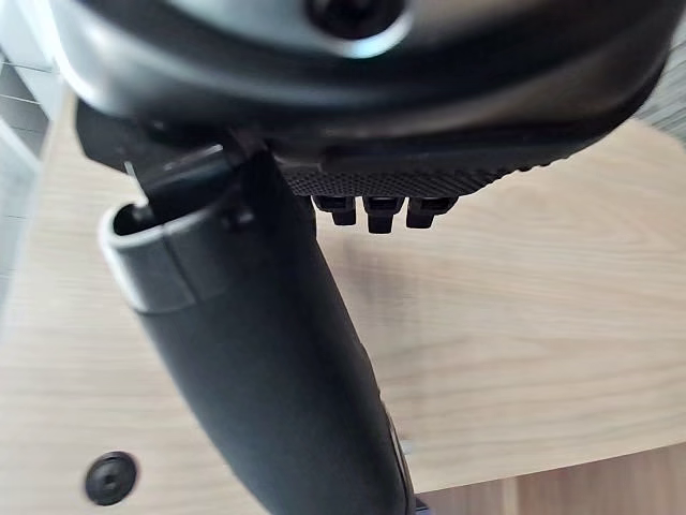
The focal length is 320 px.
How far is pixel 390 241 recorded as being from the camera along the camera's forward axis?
0.27 meters

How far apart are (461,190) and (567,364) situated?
1.045 ft

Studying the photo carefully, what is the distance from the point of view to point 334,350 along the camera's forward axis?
0.213 ft

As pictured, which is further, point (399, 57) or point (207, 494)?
point (207, 494)

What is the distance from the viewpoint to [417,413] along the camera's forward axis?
0.25m

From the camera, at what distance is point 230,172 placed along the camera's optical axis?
1.97 inches

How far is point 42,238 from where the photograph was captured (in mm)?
194

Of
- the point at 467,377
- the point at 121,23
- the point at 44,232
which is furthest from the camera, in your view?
the point at 467,377

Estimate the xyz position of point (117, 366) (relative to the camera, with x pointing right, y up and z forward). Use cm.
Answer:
(-14.0, -6.3, 19.4)

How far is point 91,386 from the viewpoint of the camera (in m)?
0.19

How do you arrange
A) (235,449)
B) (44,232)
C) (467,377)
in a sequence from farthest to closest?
(467,377)
(44,232)
(235,449)

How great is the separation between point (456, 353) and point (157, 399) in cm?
22.1

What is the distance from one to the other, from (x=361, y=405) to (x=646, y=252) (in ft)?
1.55

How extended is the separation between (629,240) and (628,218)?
2.9 cm

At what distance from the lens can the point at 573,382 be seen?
31.2 centimetres

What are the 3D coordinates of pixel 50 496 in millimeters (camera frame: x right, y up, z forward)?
(-167, -130, 173)

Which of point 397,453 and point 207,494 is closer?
point 397,453

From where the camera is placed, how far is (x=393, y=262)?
26.7 centimetres

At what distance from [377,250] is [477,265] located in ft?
0.33

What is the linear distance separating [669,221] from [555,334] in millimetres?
263

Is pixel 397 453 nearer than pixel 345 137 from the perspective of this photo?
No

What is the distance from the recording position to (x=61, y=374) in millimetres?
184

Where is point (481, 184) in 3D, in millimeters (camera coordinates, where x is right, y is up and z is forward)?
(30, 18, 75)
